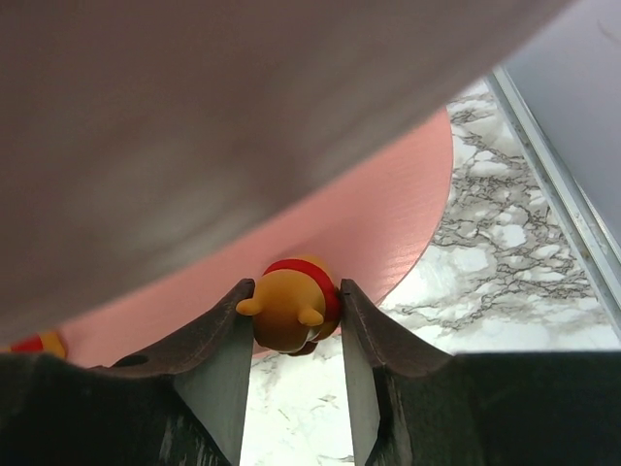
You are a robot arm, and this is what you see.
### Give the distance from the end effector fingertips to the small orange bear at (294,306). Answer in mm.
31

